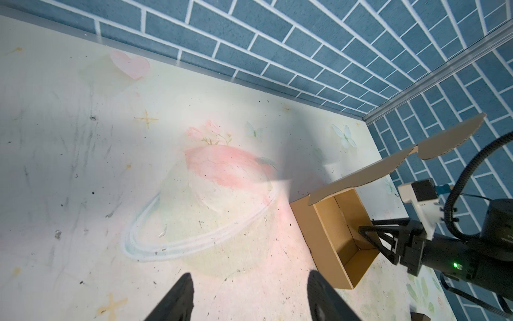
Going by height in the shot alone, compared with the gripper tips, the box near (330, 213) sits higher.
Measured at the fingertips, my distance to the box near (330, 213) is 14.0 in.
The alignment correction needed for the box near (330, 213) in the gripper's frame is 7.0 in to the right and 6.7 in down.
